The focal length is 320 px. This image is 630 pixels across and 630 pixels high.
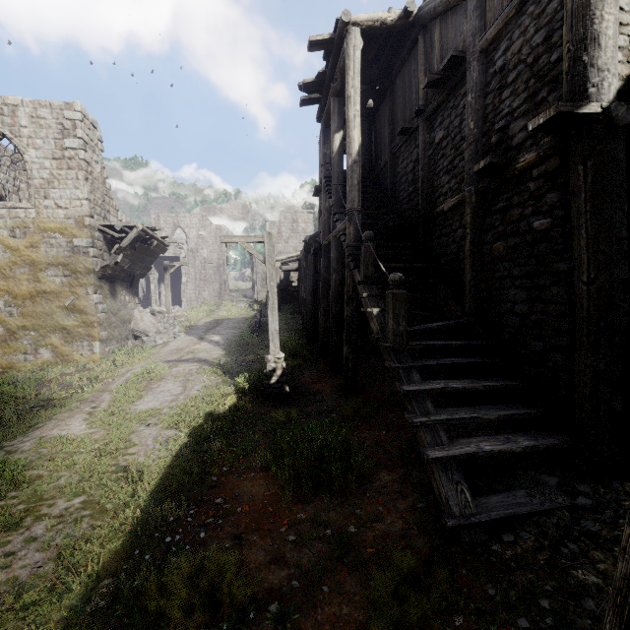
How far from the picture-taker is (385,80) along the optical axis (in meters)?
12.0

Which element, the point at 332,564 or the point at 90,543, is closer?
the point at 332,564

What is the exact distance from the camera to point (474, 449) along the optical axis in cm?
438

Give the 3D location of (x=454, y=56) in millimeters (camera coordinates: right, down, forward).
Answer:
(3045, -5649, 6887)

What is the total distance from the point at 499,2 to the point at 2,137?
18239 mm

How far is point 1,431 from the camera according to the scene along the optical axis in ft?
24.8

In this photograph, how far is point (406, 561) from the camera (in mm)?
3332

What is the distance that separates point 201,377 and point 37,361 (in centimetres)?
848

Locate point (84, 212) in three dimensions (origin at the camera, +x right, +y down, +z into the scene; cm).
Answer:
(-1009, -450, 1377)

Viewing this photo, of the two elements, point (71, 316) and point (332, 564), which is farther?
point (71, 316)

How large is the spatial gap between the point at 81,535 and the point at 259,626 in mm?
2696

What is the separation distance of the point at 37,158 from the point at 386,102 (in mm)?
14603

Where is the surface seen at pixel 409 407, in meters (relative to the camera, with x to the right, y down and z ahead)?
(1.55, 1.50, 5.15)

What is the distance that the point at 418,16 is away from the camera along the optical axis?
29.1 feet

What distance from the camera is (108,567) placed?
11.9 ft

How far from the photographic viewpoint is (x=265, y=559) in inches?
147

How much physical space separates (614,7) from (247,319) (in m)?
23.7

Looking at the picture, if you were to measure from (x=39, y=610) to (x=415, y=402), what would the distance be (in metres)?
5.00

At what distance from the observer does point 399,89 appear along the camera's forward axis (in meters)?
10.8

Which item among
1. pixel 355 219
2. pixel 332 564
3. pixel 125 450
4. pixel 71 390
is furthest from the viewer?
pixel 71 390

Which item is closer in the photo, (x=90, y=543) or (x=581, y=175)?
(x=90, y=543)

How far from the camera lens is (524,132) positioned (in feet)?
17.8

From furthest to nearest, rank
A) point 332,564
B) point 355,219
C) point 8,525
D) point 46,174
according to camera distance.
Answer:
point 46,174, point 355,219, point 8,525, point 332,564
